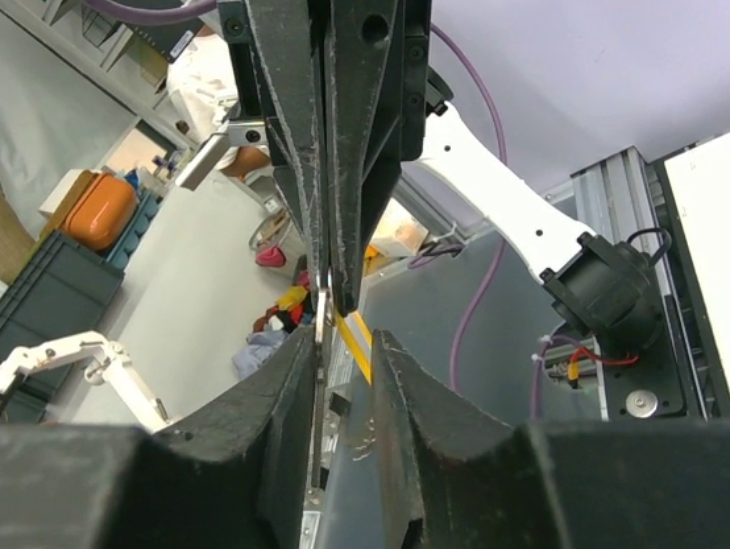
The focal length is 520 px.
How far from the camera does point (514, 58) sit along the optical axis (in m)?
0.65

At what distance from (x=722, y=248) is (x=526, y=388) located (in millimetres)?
257

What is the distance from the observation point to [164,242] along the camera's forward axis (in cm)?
255.7

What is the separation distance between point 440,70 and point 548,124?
0.552 ft

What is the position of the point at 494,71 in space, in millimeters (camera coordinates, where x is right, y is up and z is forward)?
(166, 260, 666)

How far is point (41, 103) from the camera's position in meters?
2.60

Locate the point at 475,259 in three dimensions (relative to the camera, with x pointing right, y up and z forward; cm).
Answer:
(17.3, 2.4, 82.6)

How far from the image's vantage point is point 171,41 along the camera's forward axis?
0.80 m

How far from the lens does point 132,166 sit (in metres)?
2.85

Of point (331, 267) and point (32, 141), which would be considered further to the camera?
point (32, 141)

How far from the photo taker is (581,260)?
1.570 ft

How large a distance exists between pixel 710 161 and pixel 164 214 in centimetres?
246.8

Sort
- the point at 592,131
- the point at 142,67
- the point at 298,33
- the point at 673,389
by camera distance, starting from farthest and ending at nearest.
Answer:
the point at 142,67, the point at 592,131, the point at 673,389, the point at 298,33

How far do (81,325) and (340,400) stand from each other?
5.248ft

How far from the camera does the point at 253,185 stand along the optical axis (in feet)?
10.01

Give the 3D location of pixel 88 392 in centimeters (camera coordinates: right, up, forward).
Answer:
(-108.8, -46.5, 200.6)

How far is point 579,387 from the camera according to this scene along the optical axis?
57.5 centimetres

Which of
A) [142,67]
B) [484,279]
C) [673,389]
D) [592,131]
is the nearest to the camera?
[673,389]

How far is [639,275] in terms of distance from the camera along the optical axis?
0.47 m

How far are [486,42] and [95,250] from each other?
211.5 centimetres

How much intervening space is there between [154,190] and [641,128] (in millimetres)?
2508

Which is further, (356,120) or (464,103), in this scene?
(464,103)

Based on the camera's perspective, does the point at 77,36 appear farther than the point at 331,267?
Yes
